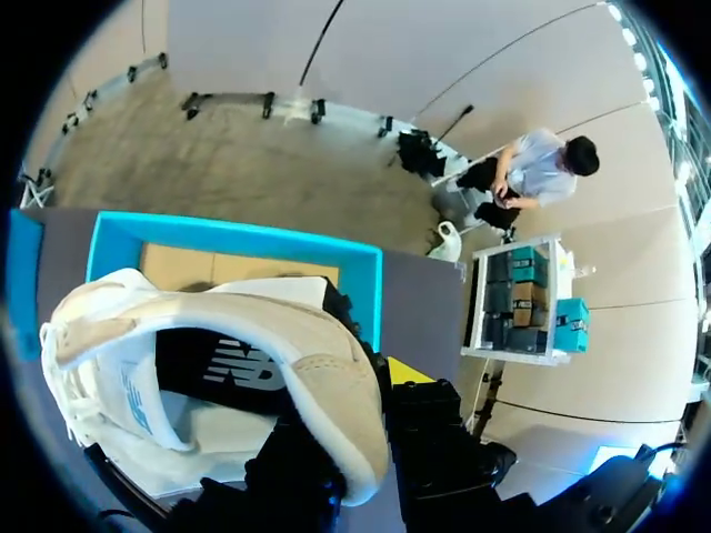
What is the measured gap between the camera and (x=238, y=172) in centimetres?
100.1

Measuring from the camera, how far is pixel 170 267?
0.862 feet

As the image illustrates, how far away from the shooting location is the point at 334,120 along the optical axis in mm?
1291

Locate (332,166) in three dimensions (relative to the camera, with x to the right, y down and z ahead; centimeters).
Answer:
(-22.6, -62.7, 125.7)

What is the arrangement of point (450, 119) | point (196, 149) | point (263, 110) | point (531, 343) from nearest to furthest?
point (196, 149), point (263, 110), point (531, 343), point (450, 119)

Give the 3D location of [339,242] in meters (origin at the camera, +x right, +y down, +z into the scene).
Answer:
(-0.036, -0.034, 0.259)

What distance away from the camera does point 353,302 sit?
0.32 metres

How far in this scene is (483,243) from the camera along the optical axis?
6.081ft

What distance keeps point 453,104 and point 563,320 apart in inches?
58.05

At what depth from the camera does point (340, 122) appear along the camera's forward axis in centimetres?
131.1

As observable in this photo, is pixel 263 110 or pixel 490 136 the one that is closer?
pixel 263 110

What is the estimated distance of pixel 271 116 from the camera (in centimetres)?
109.8

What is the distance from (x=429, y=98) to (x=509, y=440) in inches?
100.35

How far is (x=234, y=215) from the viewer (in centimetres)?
98.5

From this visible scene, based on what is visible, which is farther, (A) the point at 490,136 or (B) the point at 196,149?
(A) the point at 490,136

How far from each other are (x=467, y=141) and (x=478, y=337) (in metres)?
1.49

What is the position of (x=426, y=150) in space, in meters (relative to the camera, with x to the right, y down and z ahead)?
(0.388, -0.870, 1.466)

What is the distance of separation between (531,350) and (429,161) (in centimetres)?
142.3

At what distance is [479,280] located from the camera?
5.327 ft

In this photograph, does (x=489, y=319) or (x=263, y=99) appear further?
(x=489, y=319)

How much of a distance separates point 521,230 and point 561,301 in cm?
111.4

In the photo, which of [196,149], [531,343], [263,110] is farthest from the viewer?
[531,343]

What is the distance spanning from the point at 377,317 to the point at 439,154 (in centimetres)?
164.2
